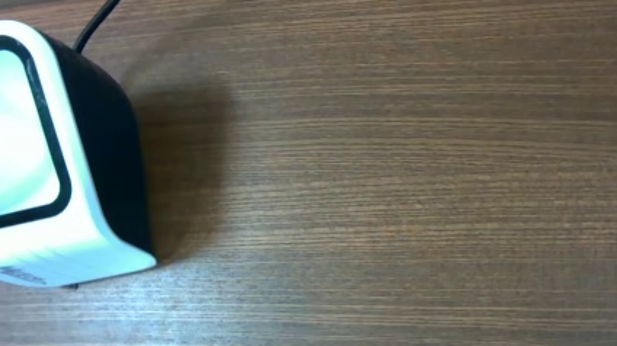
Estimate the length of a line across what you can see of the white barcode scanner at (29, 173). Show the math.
Real size ≈ 14.0 cm
Opposite edges: (0, 22), (51, 285)
Apparent size = sqrt((51 - 0)^2 + (285 - 22)^2) = 268 px
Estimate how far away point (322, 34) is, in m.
0.286
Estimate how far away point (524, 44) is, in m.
0.264
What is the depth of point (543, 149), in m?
0.254
